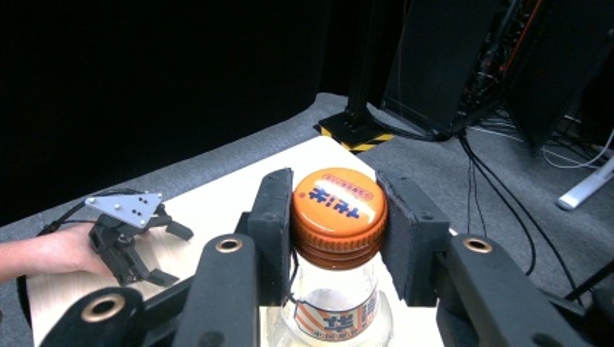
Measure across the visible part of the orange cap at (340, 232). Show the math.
Actual size: about 3.0 cm
Opposite edges: (340, 168), (340, 268)
Apparent size = 268 - 168 = 100 px
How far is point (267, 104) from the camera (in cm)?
154.0
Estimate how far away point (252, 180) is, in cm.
62.7
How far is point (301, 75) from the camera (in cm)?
158.4
